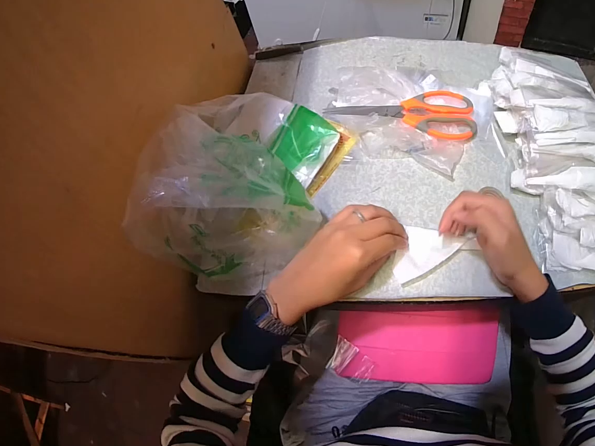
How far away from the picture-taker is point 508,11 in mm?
691

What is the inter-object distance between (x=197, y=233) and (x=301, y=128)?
191 mm

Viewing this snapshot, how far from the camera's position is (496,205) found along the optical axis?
0.256m

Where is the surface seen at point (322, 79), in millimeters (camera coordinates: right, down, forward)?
(34, -224, 466)

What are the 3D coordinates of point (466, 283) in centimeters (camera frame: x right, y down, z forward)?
(17.9, 6.9, 30.6)

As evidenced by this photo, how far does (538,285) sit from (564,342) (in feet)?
0.248

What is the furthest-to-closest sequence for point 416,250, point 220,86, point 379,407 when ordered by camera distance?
1. point 220,86
2. point 379,407
3. point 416,250

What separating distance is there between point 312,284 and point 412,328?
0.683 feet

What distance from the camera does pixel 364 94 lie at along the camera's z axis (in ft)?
1.320

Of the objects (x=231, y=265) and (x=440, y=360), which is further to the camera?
(x=440, y=360)

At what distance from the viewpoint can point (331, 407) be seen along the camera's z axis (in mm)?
416

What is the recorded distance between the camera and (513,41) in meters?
0.794

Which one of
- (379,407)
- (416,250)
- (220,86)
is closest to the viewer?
(416,250)

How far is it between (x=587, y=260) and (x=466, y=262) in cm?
16.1

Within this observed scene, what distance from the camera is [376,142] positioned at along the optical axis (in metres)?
0.398

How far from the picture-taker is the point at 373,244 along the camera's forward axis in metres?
0.284

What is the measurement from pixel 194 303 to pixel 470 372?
39.8cm

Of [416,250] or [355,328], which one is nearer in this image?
[416,250]

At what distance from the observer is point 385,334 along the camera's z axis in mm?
421

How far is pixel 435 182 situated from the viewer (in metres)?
0.362

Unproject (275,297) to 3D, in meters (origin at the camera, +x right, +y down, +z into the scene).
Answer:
(-0.022, 0.072, 0.308)

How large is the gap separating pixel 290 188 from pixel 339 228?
0.195ft
